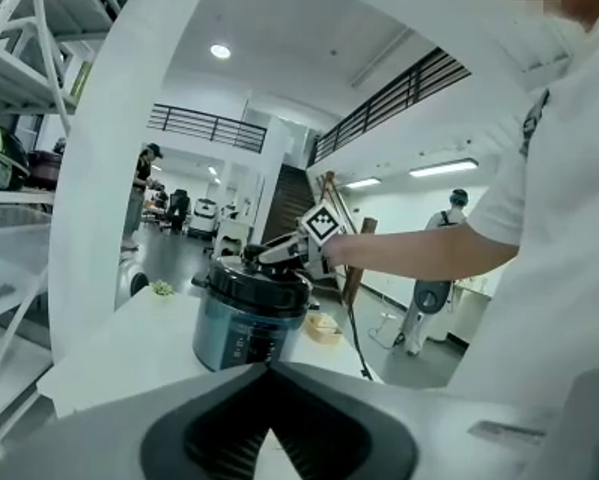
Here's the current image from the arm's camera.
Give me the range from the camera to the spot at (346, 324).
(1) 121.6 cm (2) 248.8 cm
(2)
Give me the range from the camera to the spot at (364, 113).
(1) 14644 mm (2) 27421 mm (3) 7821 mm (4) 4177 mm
(4)
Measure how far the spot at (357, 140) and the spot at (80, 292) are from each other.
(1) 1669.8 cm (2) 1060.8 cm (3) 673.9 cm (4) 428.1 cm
(4)
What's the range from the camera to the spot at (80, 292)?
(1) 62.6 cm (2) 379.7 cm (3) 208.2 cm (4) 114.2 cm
(1)
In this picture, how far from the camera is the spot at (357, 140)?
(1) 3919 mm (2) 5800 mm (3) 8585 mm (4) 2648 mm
(1)
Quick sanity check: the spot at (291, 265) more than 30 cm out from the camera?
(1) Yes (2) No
(1)
